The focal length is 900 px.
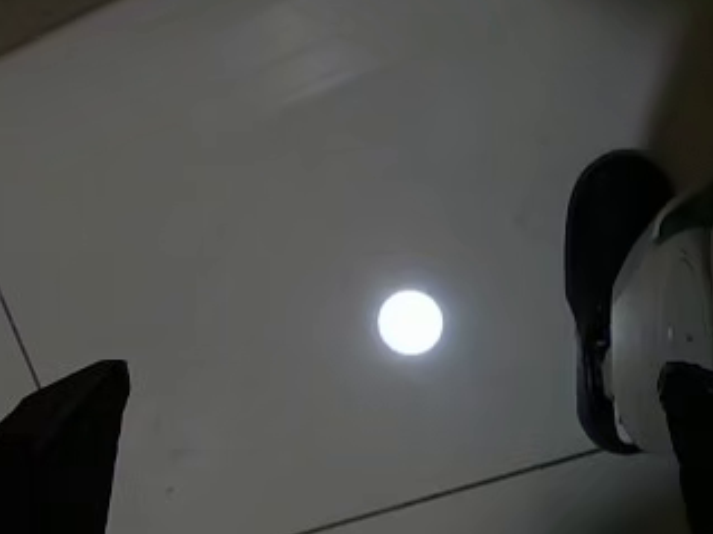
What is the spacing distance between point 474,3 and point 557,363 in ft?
0.790

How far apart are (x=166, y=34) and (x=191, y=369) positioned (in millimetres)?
236

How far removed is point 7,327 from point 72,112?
17.1 cm

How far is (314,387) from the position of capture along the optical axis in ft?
2.046

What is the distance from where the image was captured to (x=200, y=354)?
633 millimetres

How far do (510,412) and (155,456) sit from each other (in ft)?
0.864

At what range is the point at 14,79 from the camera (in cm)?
61.9

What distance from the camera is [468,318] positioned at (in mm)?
599

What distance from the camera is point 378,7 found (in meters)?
0.571

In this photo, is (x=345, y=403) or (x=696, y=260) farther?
(x=345, y=403)

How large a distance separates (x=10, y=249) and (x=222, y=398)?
0.194 m

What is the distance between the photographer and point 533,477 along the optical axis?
0.607 metres

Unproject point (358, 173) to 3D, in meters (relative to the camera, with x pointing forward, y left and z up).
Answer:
(0.594, 0.000, 0.062)

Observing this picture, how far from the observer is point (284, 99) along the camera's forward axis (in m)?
0.591

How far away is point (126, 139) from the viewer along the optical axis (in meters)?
0.614

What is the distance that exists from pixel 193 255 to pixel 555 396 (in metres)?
0.269

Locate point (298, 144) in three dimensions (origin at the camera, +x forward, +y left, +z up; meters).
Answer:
(0.596, 0.041, 0.082)

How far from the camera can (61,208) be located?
2.072 ft

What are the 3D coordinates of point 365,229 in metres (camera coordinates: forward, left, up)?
(0.600, -0.005, 0.025)
